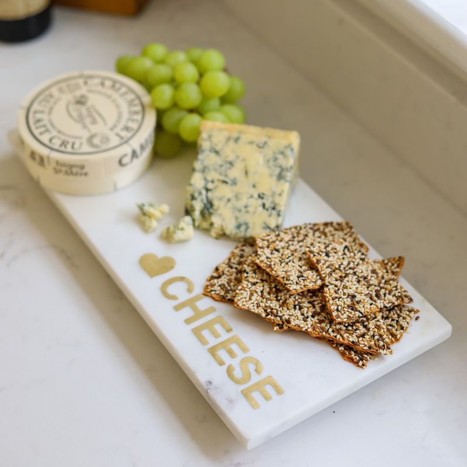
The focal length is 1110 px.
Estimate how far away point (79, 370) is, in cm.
82.7
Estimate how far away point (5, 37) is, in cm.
107.8
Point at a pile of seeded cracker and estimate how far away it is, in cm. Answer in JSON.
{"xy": [318, 288], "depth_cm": 83.0}
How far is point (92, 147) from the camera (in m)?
0.894
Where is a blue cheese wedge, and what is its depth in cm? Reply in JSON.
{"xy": [241, 179], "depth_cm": 88.3}
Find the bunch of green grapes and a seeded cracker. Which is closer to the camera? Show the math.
Bunch of green grapes: pixel (185, 91), depth ≈ 91.2 cm
Seeded cracker: pixel (305, 312), depth ≈ 81.8 cm
Compare the depths: 81.8 < 91.2
Answer: seeded cracker
